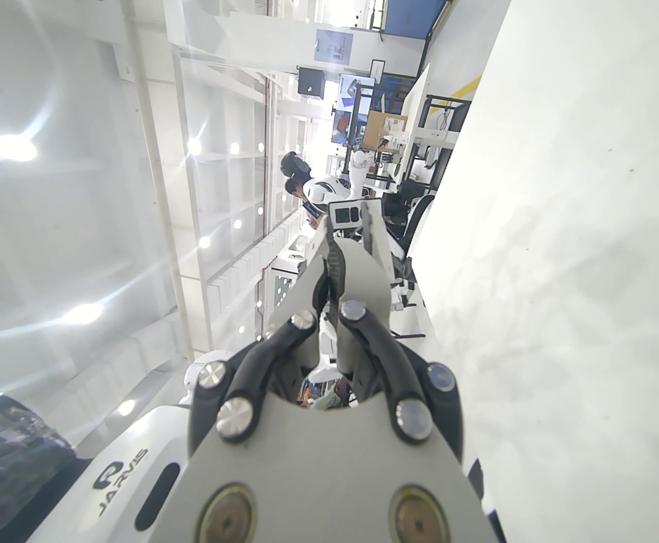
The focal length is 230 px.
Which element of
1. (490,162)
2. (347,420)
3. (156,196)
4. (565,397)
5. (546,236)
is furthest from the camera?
(156,196)

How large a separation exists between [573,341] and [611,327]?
0.094 feet

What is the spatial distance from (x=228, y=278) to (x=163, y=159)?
2068mm

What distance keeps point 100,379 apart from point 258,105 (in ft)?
16.085

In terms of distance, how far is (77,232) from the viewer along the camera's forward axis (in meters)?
2.504

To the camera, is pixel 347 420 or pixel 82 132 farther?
pixel 82 132

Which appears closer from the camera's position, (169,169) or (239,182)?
(169,169)

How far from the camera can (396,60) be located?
3584mm

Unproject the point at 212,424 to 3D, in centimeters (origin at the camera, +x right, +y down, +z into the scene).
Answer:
(-3.5, 4.5, 6.1)

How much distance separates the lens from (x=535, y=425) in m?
0.187

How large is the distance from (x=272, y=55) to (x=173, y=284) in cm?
365.3

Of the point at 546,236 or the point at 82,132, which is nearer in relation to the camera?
the point at 546,236

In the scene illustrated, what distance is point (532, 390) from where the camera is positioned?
196 millimetres

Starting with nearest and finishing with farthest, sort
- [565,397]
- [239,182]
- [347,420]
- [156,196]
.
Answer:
1. [347,420]
2. [565,397]
3. [156,196]
4. [239,182]

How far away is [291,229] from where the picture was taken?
552.4 cm

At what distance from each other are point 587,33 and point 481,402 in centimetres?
36.8

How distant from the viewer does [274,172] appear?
494.0 cm

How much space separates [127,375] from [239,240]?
8.353ft

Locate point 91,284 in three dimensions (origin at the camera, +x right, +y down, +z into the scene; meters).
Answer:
(-3.027, 0.359, 2.738)

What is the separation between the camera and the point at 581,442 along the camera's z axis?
151mm

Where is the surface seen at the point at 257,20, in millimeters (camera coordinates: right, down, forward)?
(-1249, -3334, 3262)

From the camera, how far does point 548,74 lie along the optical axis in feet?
0.773

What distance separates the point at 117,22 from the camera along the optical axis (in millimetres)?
2450
